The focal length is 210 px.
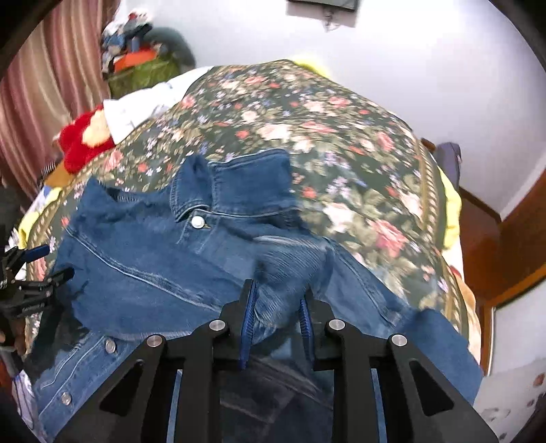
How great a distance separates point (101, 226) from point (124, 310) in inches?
5.92

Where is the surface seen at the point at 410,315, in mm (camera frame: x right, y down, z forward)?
(141, 89, 173)

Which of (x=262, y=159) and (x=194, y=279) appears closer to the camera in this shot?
(x=194, y=279)

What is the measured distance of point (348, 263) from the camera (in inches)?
8.34

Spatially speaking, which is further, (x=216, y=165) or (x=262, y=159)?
(x=216, y=165)

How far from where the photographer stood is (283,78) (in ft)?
1.691

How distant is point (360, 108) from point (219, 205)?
0.495 metres

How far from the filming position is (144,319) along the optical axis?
181mm

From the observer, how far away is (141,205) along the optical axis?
29.0 cm

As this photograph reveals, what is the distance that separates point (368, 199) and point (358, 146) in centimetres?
13.0

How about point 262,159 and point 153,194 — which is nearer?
point 262,159

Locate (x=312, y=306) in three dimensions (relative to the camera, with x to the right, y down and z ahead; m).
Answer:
(0.018, 0.037, 0.096)

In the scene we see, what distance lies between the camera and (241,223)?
255mm

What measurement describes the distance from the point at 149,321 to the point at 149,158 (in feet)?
1.050

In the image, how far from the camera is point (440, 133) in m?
1.005

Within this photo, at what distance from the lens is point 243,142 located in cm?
32.4

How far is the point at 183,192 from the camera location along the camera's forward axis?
0.925 feet

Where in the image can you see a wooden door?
(519, 245)
